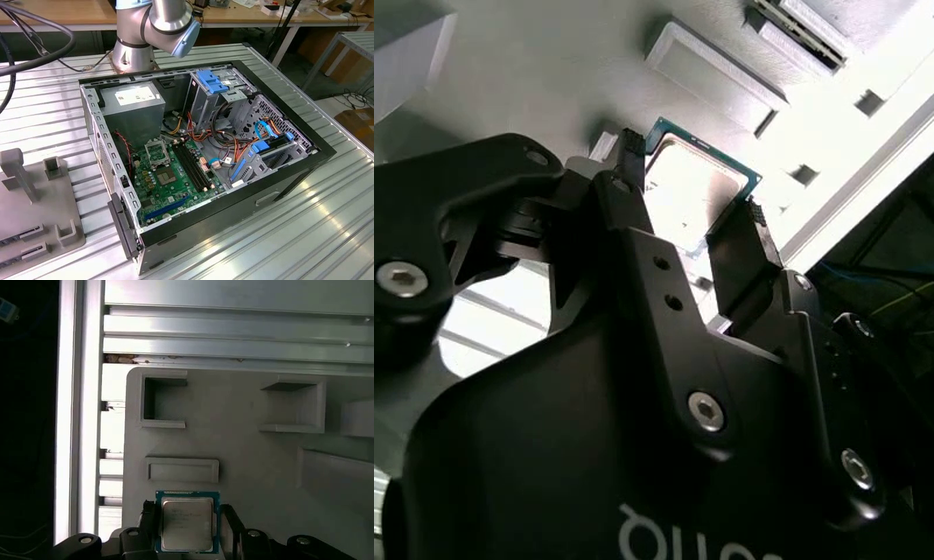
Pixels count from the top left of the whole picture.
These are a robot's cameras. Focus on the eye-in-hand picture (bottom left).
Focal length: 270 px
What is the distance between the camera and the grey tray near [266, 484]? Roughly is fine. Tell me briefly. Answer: The grey tray near [266, 484] appears at a camera distance of 22 centimetres.
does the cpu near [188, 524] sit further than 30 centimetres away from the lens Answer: No.
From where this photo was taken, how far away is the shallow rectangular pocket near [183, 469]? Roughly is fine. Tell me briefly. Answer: Looking through the camera, the shallow rectangular pocket near [183, 469] is about 21 centimetres away.
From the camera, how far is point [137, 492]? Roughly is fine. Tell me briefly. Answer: From the viewpoint of this photo, point [137, 492] is 21 centimetres away.
